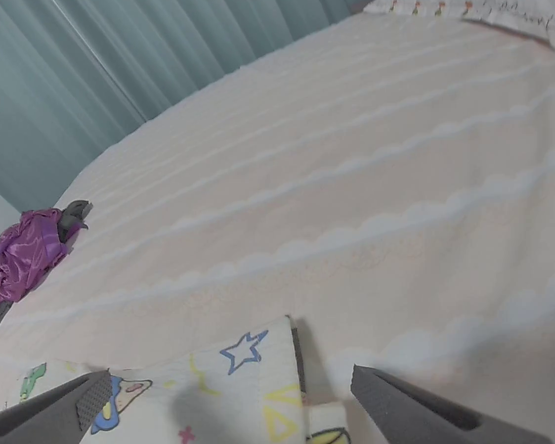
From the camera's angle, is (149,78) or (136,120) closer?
(149,78)

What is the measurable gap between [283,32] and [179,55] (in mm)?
542

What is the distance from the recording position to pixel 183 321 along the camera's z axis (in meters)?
0.161

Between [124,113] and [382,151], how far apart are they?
1565 millimetres

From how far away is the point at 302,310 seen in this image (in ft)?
0.451

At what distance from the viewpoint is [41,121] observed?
118.6 cm

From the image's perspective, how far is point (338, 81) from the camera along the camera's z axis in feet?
1.214

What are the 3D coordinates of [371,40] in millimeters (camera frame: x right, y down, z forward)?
(216, -388, 491)

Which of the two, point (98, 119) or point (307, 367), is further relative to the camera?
point (98, 119)

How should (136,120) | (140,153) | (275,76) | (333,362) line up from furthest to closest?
(136,120)
(140,153)
(275,76)
(333,362)

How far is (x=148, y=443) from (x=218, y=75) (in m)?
1.475

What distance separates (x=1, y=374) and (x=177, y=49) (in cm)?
146.1

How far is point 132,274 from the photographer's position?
0.748ft

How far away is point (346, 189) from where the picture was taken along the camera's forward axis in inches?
7.65

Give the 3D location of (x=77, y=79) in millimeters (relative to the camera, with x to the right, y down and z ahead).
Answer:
(-1096, -866, 1092)

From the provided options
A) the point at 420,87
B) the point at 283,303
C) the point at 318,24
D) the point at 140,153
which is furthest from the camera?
the point at 318,24

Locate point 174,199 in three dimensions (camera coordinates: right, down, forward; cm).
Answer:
(-13.0, -3.1, 31.0)

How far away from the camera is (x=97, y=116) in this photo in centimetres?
125.8

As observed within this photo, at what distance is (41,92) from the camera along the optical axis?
1071 mm

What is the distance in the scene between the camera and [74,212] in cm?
46.1

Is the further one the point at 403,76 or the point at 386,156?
the point at 403,76

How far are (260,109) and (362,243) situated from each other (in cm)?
34.2

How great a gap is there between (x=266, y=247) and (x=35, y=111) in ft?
6.363
